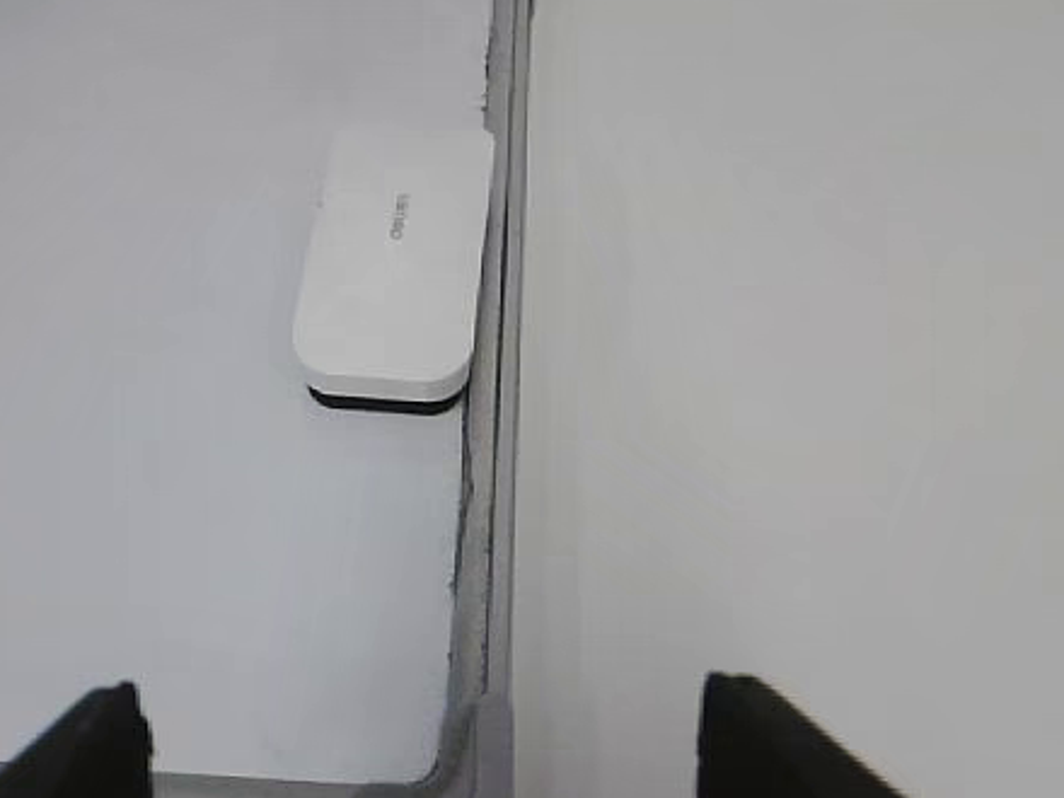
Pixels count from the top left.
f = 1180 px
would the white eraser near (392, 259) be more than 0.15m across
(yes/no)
No.
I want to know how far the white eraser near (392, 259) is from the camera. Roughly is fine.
About 0.43m.
